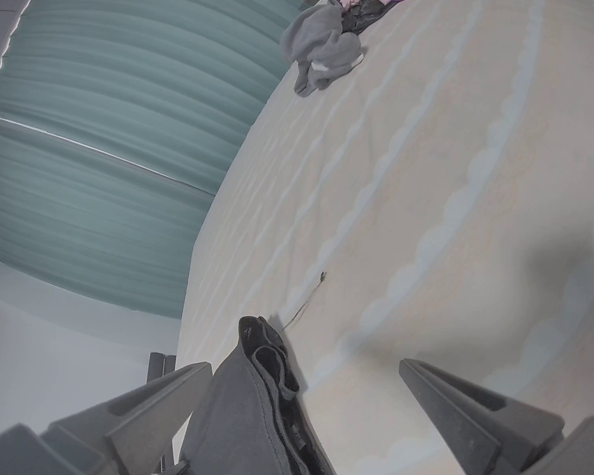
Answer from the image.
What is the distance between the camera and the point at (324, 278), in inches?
That's 6.7 in.
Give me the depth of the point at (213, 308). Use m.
Around 0.422 m.
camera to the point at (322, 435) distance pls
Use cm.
About 10.5 cm from the camera.
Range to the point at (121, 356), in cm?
It's about 161.4 cm away.
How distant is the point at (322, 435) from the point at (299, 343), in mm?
approx 77 mm
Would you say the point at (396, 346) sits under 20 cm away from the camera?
Yep
